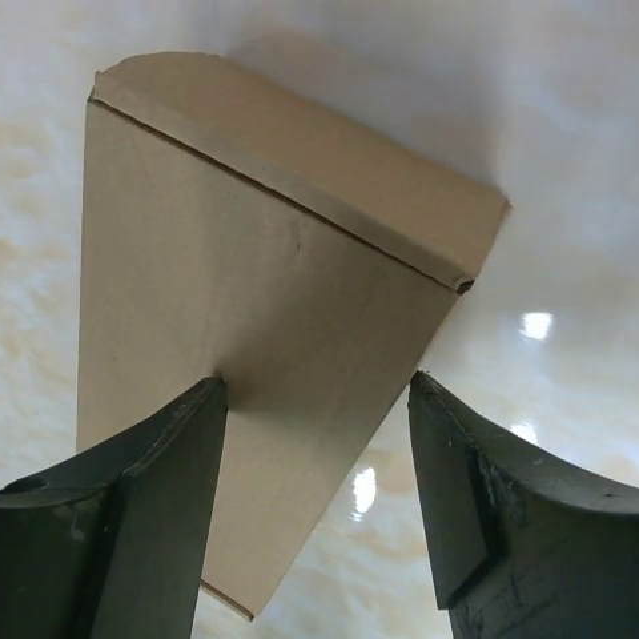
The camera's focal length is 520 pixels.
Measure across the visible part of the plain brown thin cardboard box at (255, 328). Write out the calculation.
True size ≈ 9.1 cm
Opposite edges: (83, 219), (387, 413)
Apparent size = √((387 - 83)² + (413 - 219)²) = 361 px
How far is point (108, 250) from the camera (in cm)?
13.6
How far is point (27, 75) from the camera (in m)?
0.18
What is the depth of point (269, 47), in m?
0.14
